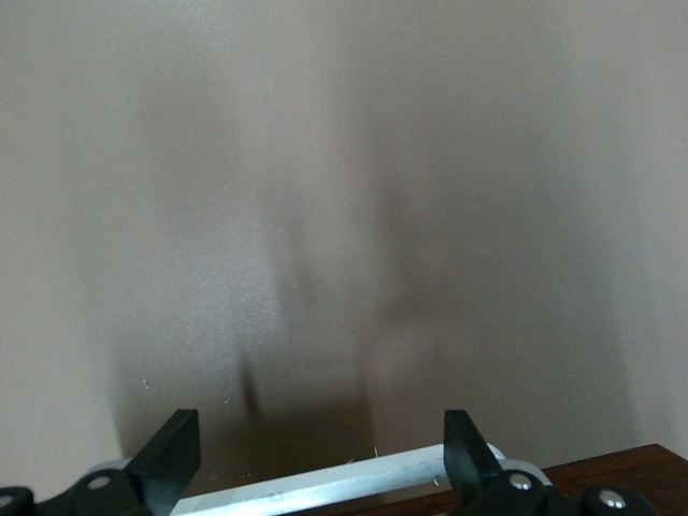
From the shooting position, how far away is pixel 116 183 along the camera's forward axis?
279 millimetres

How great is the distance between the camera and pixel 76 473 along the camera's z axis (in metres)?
0.285

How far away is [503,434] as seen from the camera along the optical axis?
29.3 centimetres

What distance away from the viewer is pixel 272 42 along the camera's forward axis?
0.279 m

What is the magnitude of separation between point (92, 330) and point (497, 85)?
0.324 metres

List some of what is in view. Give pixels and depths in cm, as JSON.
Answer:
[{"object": "handle bar", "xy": [355, 479], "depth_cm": 16.5}]

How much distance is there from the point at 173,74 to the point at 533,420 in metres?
0.345

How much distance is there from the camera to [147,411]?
0.285 m

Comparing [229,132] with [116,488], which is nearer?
[116,488]

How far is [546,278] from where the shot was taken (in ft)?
0.954

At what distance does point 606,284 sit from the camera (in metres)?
0.292

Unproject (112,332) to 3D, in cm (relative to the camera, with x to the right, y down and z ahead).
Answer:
(-16.0, 4.8, 28.2)

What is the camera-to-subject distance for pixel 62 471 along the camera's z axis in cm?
28.5

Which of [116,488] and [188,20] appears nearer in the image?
[116,488]

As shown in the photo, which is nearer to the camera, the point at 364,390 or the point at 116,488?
the point at 116,488

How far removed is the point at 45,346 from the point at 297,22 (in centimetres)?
27.9

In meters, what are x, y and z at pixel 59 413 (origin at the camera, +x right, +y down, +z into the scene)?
(-0.197, 0.103, 0.283)

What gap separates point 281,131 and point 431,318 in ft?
0.539
